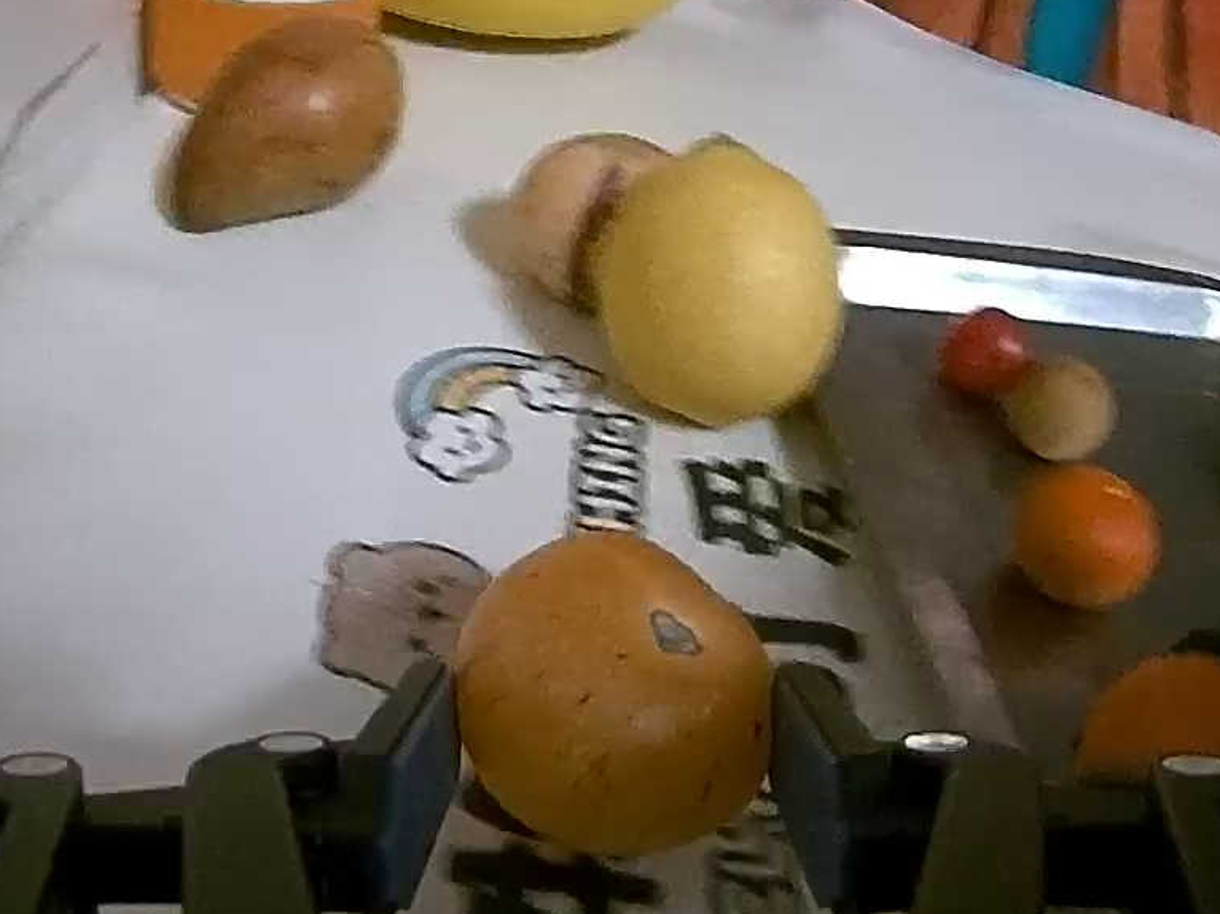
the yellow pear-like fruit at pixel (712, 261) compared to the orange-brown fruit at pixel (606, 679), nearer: the orange-brown fruit
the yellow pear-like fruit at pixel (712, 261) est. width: 5.5 centimetres
